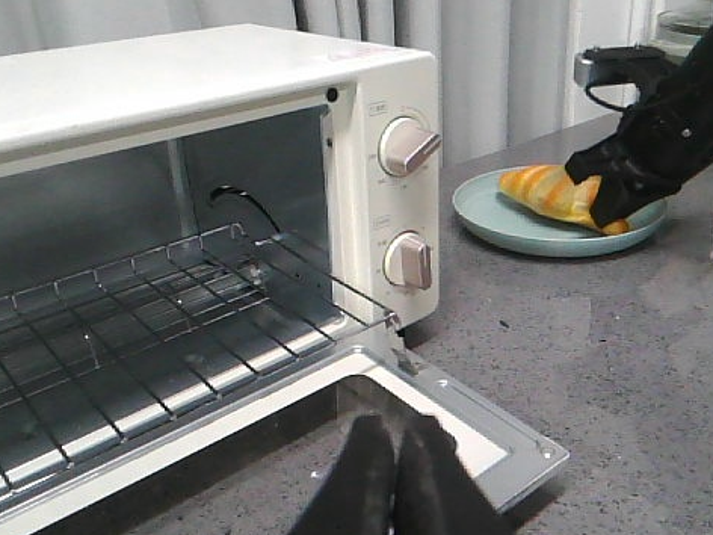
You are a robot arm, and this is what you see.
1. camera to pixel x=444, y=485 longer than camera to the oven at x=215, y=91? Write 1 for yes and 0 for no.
0
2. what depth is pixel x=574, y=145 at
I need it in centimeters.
Approx. 89 centimeters.
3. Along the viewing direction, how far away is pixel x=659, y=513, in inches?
Approx. 14 inches.
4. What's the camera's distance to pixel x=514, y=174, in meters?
Approx. 0.69 meters.
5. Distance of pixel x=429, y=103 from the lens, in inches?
Approx. 17 inches.
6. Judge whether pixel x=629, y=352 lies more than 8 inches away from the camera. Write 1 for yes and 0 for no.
1
